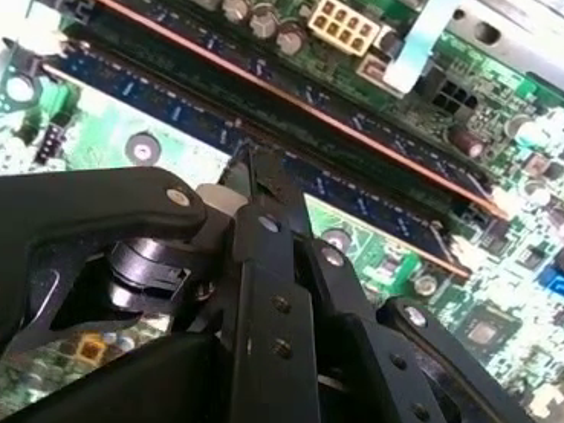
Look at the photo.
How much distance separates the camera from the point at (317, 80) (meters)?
0.191 meters
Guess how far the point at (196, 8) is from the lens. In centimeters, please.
17.7 centimeters
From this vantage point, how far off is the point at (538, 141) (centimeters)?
20.4 centimeters
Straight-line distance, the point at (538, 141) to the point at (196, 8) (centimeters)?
11.9 centimeters
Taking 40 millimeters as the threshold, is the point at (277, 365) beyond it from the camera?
yes
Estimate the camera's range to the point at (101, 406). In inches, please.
2.7 inches
